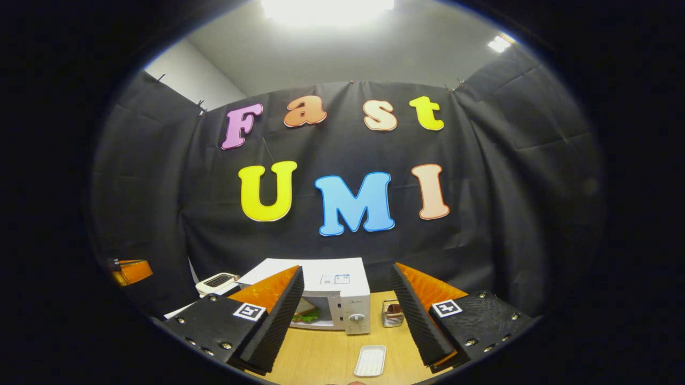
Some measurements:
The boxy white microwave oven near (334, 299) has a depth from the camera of 39.6 cm.
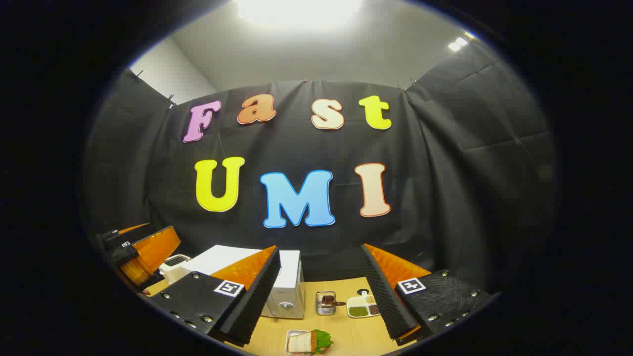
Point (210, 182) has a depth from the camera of 68.1 cm.
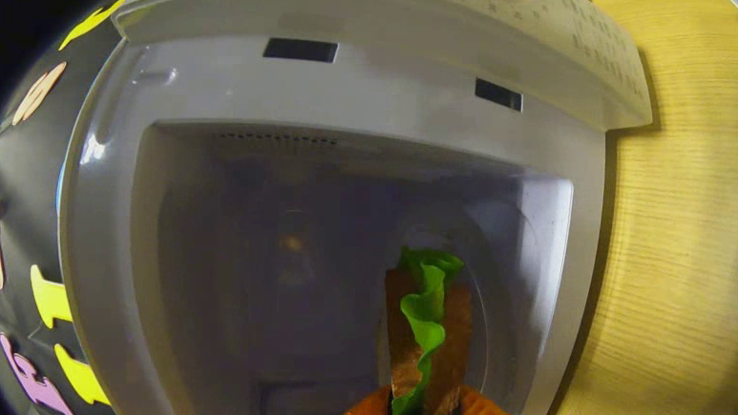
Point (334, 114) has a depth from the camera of 8.9 cm.
